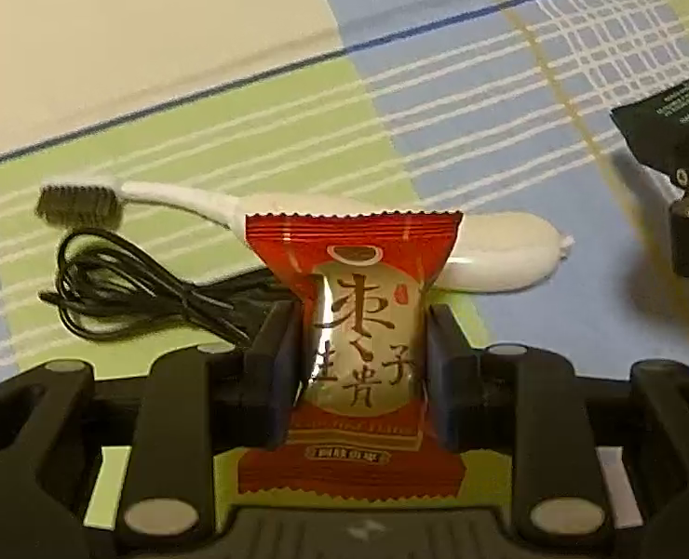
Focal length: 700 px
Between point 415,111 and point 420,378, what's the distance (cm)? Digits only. 12.7
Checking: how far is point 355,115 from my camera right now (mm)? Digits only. 242
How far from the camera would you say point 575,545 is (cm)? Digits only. 6.0
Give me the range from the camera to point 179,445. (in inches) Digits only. 3.2
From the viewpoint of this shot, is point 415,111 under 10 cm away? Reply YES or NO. NO
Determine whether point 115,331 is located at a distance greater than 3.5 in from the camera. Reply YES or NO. YES
